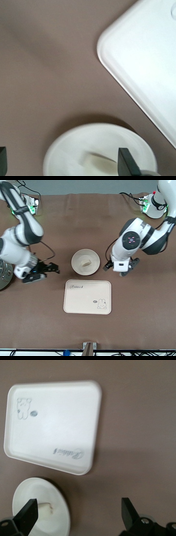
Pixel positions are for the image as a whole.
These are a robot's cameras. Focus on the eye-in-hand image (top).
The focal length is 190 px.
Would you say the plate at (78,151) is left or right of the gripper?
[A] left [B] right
B
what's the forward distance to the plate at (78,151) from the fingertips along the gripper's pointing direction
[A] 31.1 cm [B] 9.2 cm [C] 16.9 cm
C
